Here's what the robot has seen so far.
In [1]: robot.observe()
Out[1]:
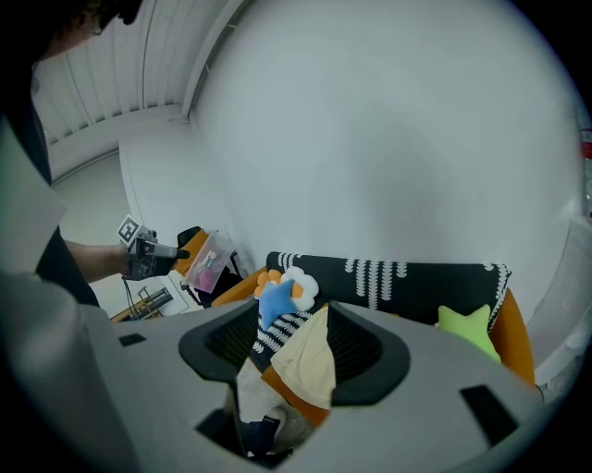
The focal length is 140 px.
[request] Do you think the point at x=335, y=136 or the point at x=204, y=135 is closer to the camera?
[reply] The point at x=335, y=136
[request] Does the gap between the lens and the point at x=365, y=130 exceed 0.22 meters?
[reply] Yes
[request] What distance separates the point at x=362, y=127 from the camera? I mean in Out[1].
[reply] 0.491 meters
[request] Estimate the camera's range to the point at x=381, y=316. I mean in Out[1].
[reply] 0.066 meters
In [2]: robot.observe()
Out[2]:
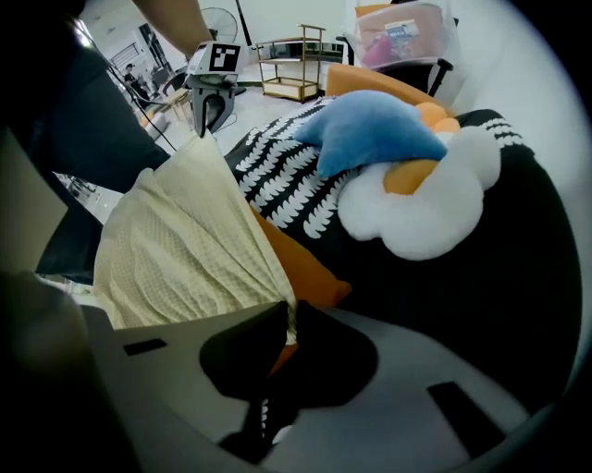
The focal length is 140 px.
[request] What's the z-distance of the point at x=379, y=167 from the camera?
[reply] 0.255 meters
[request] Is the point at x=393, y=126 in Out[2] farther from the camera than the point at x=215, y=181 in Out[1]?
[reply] No
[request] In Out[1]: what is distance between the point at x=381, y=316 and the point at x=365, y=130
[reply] 0.706 meters
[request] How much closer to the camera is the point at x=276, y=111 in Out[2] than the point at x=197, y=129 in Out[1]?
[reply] 0.372 meters
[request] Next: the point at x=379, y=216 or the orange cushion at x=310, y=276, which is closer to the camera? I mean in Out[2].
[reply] The orange cushion at x=310, y=276
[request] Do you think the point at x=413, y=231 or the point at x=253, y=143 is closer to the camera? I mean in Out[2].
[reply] The point at x=413, y=231
